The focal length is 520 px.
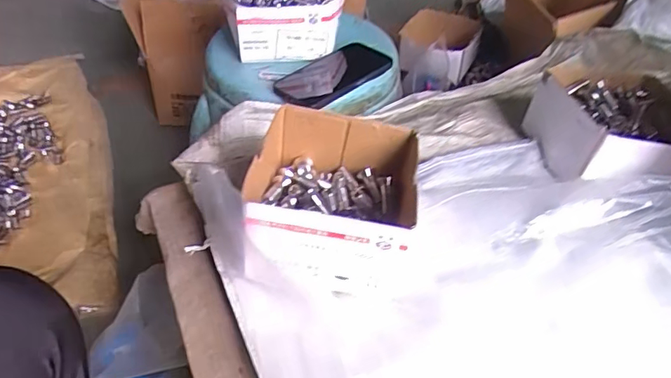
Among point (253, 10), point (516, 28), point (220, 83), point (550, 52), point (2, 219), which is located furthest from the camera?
point (516, 28)

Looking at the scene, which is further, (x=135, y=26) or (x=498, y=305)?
(x=135, y=26)

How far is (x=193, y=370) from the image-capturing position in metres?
0.43

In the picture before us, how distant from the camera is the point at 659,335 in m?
0.40

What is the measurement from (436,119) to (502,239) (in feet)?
0.79

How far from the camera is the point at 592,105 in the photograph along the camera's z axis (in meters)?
0.56

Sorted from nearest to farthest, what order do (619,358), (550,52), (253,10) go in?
(619,358) → (253,10) → (550,52)

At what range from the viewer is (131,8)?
1.04 m

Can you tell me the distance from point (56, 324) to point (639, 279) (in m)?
0.43

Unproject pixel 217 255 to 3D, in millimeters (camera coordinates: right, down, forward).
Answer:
(-101, 57, 445)

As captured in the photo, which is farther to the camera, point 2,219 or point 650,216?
point 2,219

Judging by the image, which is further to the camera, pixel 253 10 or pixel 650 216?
pixel 253 10

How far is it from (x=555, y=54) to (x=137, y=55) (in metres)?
1.00

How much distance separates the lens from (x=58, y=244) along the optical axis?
90.1cm

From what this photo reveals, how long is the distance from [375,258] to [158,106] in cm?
90.7

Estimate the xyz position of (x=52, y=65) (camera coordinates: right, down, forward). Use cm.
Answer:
(-69.6, -30.3, 127.3)

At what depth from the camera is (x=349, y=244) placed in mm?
388

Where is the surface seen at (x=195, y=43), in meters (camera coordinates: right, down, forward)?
(-0.279, -0.289, 1.030)

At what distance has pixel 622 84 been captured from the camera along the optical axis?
23.17 inches

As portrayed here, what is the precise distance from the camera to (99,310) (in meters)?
0.77

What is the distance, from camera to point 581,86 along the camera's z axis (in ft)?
1.94

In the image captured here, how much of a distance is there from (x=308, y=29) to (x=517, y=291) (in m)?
0.43

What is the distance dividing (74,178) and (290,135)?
0.70 m
